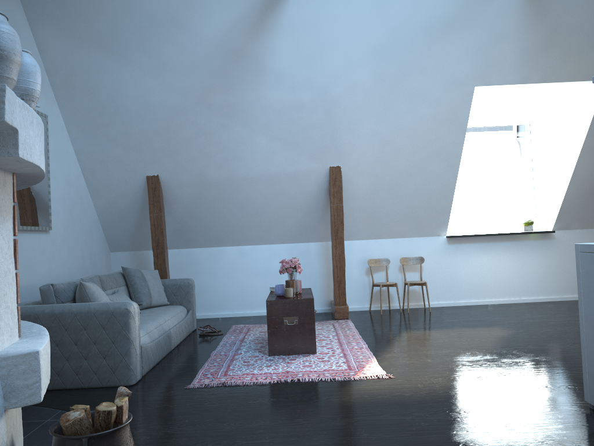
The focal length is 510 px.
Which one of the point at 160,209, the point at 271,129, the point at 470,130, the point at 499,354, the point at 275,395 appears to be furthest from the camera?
the point at 470,130

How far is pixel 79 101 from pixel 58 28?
2.55 feet

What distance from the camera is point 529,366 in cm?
378

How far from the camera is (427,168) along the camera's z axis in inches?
248

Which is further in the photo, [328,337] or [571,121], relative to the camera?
[571,121]

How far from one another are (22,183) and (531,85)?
5236 mm

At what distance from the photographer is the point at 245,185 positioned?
20.9 feet

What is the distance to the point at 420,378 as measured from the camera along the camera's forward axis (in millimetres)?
3611

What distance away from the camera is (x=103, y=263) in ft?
22.0

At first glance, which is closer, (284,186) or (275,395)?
(275,395)

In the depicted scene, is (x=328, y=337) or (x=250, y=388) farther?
(x=328, y=337)

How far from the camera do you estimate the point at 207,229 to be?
679cm

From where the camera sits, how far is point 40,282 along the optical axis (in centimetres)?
506

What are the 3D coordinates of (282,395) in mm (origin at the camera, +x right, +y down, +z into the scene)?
(-97, 1134, 3380)

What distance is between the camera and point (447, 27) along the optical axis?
5219 mm

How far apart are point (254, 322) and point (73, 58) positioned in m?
3.60

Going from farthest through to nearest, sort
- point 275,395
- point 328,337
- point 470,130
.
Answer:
1. point 470,130
2. point 328,337
3. point 275,395

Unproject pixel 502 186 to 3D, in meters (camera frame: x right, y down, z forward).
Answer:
(9.02, -1.60, 22.64)

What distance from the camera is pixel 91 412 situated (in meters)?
2.29

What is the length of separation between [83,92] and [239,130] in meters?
1.72

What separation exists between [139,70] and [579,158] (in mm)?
5237

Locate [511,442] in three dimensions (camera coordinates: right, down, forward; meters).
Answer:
(1.03, 1.05, 2.47)

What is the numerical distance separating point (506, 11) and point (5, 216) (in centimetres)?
494
